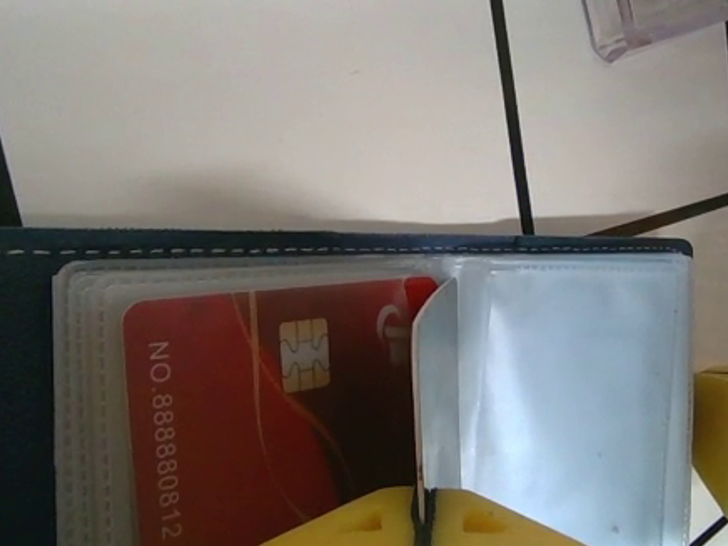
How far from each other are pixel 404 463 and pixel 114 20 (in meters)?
0.081

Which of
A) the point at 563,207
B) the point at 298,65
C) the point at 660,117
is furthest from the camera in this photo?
the point at 660,117

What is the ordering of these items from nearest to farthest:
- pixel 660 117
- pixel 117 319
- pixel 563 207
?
pixel 117 319 < pixel 563 207 < pixel 660 117

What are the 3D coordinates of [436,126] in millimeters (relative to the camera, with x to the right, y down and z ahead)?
(15, -29, 132)

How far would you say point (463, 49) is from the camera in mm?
135

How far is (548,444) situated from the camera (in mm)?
136

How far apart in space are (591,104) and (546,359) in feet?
0.217

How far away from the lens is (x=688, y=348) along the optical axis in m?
0.146

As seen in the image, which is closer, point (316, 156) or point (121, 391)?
point (121, 391)

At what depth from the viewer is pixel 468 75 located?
0.136 m

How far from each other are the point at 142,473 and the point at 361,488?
1.31 inches

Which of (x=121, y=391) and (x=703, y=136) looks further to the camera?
(x=703, y=136)

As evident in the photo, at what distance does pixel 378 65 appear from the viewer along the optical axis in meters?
0.124

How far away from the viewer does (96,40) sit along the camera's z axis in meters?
0.098

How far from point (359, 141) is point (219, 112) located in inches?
1.04

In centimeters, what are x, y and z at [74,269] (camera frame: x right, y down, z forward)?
(-3.8, 0.0, 9.0)

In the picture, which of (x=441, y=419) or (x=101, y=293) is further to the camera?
(x=441, y=419)

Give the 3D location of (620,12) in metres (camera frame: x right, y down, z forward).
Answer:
(0.064, -0.065, 0.160)

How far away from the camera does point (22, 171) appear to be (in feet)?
0.305

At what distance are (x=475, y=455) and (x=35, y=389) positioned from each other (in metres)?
0.079

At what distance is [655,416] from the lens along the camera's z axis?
14.5cm

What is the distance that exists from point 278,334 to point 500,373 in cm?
5.3

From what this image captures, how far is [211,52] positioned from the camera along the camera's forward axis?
4.20 inches
